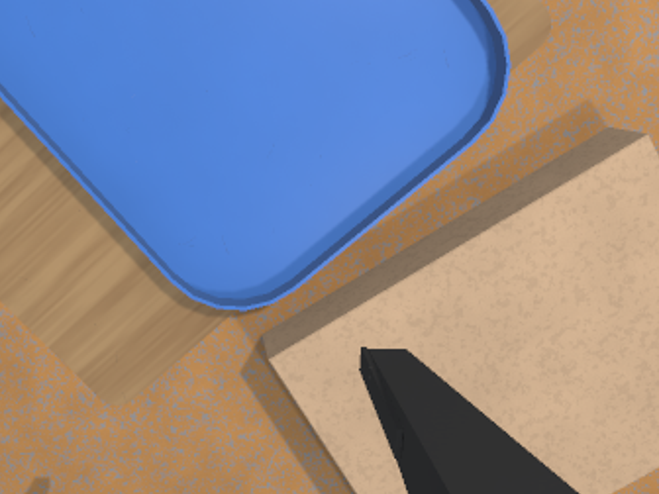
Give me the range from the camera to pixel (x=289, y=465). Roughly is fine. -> Approx. 47 centimeters.
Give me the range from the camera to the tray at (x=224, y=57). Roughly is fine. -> Approx. 40 centimeters.
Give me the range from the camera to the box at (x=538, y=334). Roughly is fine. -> Approx. 43 centimeters.
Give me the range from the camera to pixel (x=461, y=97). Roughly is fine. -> Approx. 43 centimeters.
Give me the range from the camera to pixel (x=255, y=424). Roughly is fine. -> Approx. 46 centimeters.
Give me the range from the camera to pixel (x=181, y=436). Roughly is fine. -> Approx. 45 centimeters.
